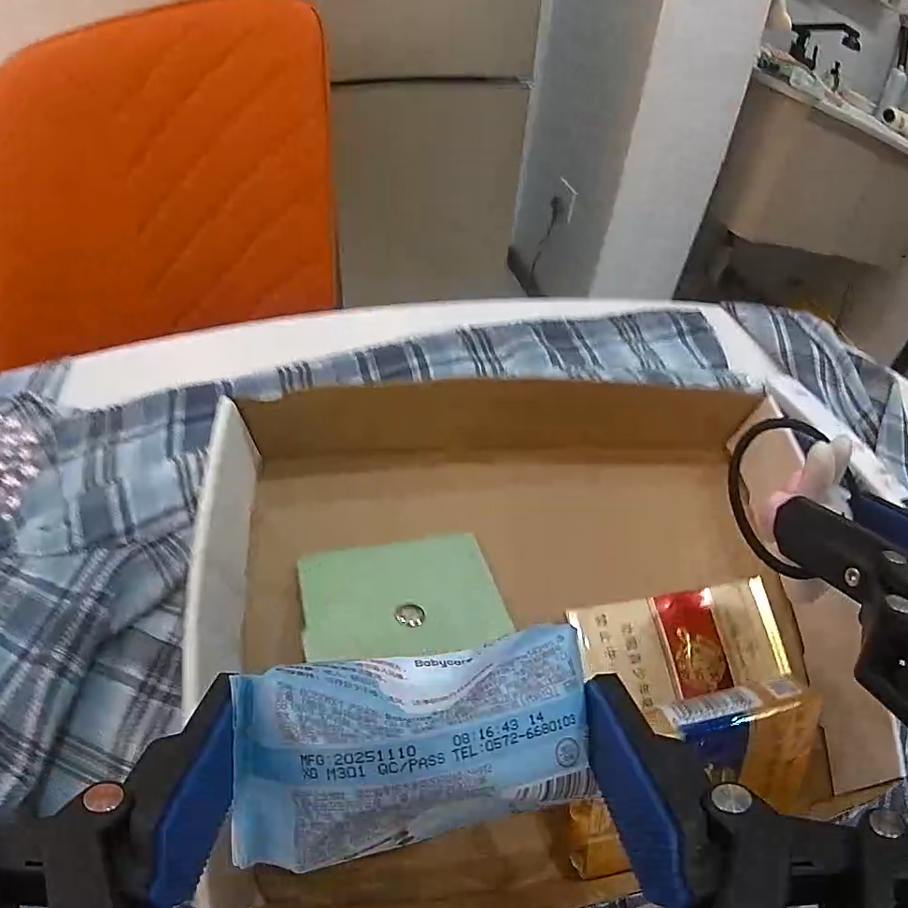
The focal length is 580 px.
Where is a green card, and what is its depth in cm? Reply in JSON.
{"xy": [422, 595], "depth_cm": 19.8}
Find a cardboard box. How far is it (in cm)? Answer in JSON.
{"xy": [588, 494], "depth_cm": 24.2}
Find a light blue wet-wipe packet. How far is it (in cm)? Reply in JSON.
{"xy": [355, 759], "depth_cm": 9.6}
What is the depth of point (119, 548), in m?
0.216
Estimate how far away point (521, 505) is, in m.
0.237
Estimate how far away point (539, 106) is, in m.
1.143
